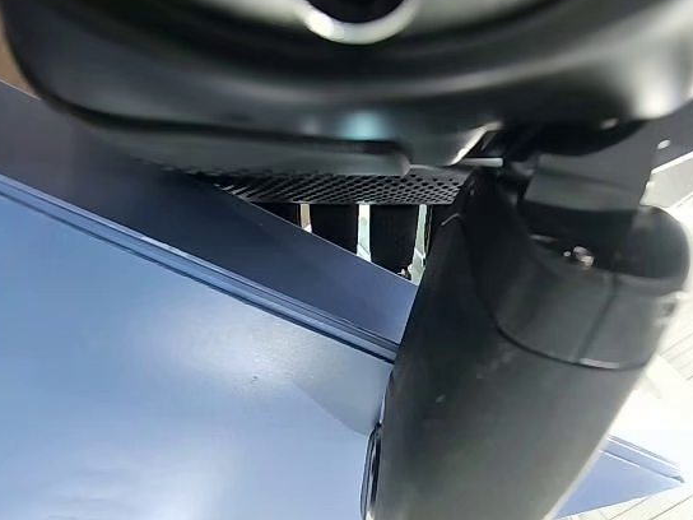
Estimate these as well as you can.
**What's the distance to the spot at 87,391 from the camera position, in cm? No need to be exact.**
That's 11 centimetres.

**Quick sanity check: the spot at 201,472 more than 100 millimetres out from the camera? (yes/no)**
Yes.

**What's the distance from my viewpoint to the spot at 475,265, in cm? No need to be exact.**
6 centimetres, roughly.

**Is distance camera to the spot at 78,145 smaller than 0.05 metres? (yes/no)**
No.

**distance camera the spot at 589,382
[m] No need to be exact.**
Close to 0.06 metres.

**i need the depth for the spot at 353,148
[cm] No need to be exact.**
I'd say 6 centimetres.

